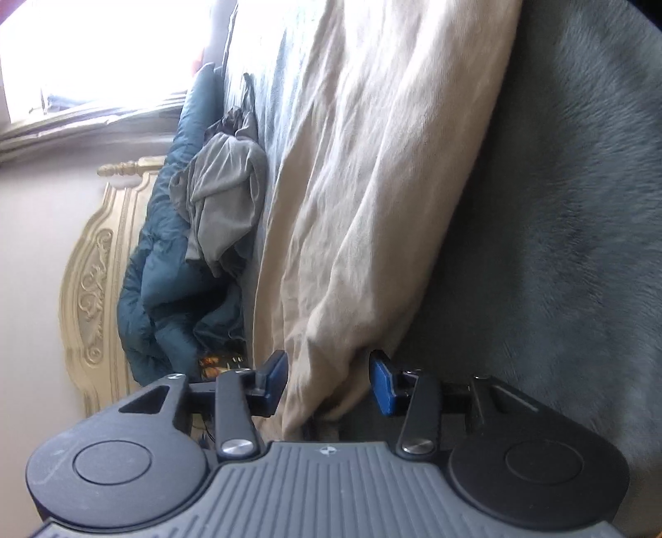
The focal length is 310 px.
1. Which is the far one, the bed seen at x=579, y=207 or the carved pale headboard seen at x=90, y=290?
carved pale headboard
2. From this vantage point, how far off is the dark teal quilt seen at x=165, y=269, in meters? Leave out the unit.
0.78
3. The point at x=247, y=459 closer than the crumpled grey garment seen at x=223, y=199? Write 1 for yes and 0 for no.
1
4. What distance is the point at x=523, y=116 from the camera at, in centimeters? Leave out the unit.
8
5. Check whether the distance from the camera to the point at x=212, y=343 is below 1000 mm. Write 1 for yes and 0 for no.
1
